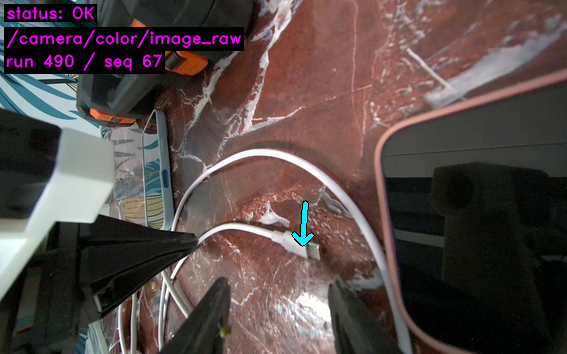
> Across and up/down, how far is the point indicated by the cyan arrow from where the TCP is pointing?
Right by 1.2 cm, up by 0.8 cm
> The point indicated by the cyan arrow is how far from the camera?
Approx. 10.9 cm
